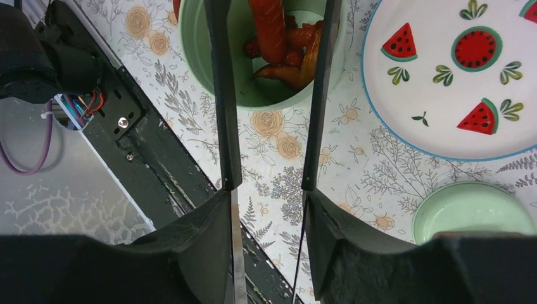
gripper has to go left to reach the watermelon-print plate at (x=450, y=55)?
no
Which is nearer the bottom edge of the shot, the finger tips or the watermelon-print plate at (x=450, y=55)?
the finger tips
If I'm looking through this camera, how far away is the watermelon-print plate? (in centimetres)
26.6
